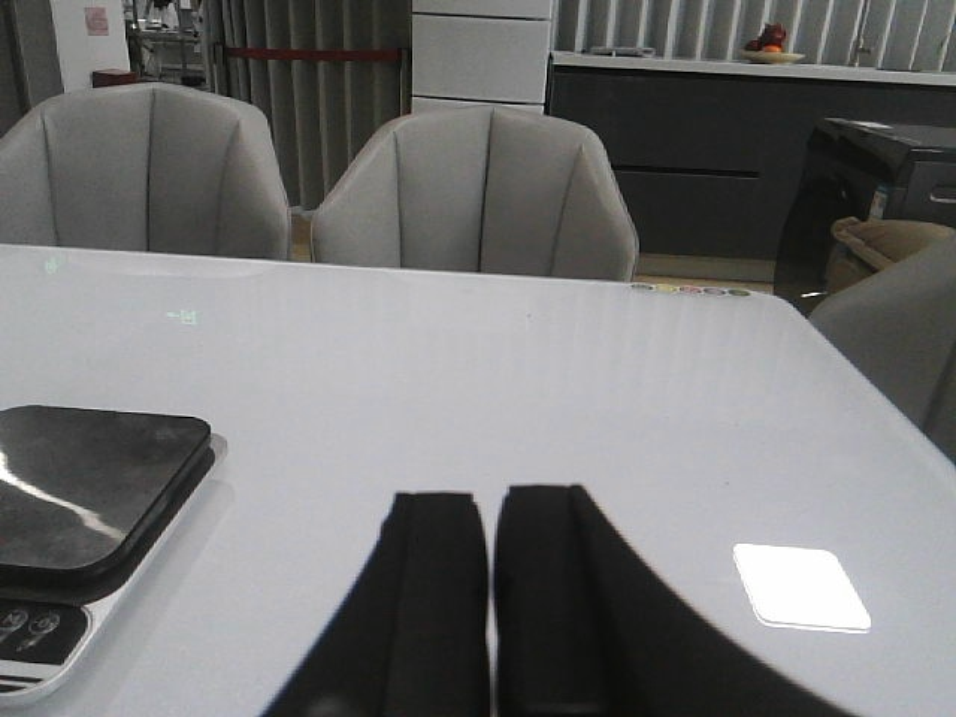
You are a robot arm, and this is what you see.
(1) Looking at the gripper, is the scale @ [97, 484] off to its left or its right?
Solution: left
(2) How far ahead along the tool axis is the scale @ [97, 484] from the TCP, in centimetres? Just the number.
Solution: 23.7
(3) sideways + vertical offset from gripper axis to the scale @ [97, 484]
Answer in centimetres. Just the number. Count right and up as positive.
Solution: (-20.1, -13.5)
